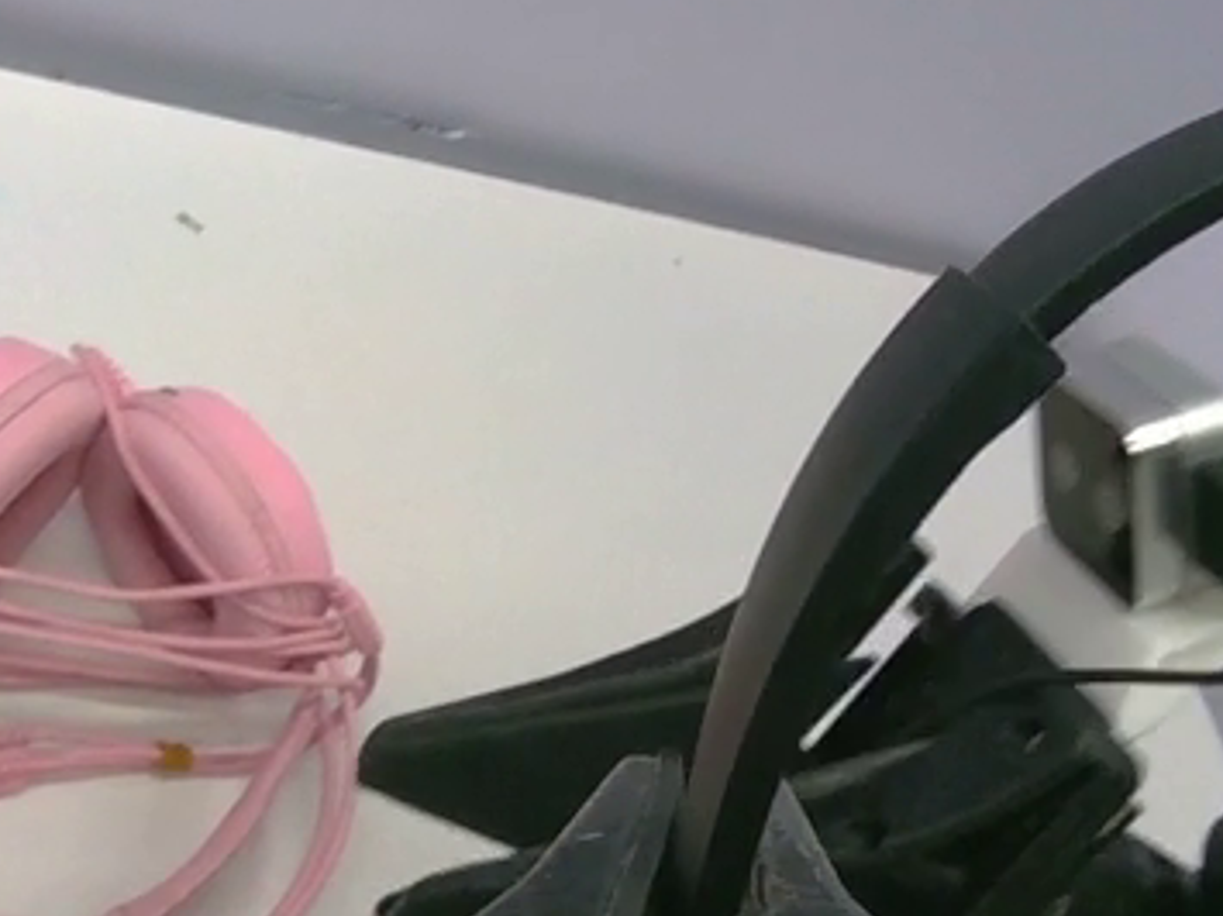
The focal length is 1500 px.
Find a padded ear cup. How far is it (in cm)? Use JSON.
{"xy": [242, 511], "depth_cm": 47.7}
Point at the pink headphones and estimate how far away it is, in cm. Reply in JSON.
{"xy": [18, 432], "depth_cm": 44.7}
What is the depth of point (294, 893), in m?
0.503
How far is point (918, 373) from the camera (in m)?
0.101
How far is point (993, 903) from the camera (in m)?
0.264
